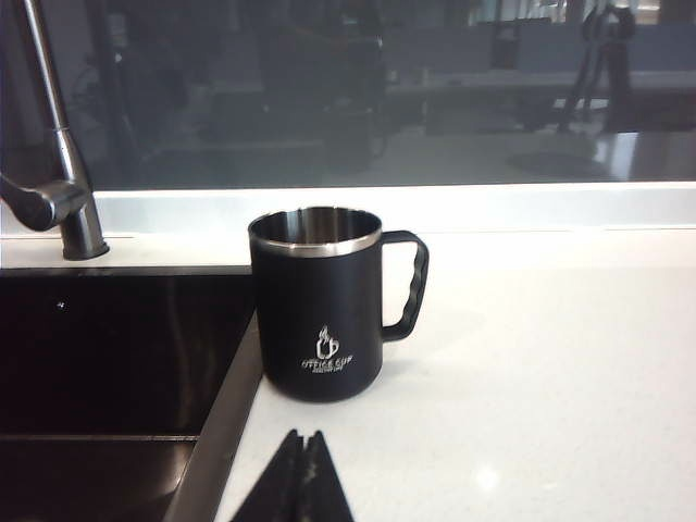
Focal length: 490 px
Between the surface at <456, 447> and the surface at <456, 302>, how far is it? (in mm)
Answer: Around 180 mm, point to point.
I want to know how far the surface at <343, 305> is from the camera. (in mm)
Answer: I'd say 290 mm.
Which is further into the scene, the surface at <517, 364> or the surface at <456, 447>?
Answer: The surface at <517, 364>.
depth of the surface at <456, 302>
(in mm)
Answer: It's 444 mm away.
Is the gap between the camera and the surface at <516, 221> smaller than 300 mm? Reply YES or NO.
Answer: NO.
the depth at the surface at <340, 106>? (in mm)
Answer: It's 592 mm away.
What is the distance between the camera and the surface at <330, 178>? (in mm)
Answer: Approximately 624 mm.
